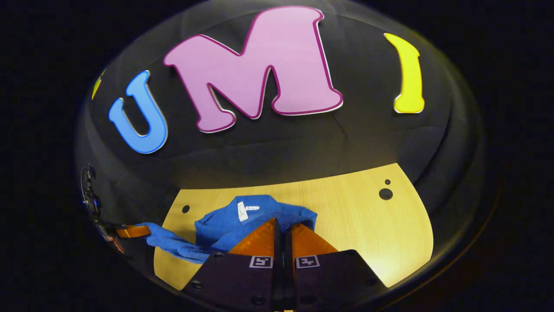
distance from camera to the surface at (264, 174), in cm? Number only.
49.2

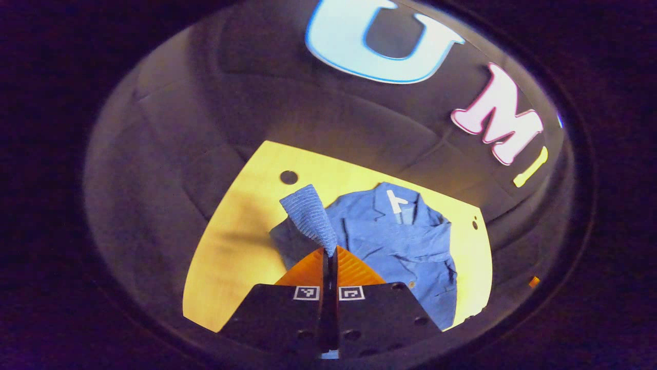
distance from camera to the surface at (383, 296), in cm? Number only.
6.5

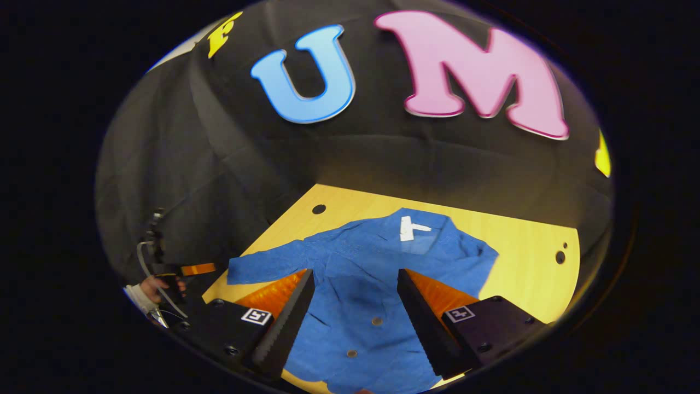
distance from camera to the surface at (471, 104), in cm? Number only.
22.5

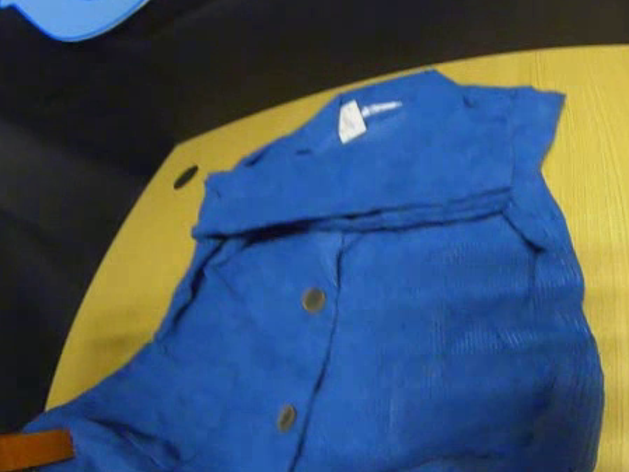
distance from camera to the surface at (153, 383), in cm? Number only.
41.7

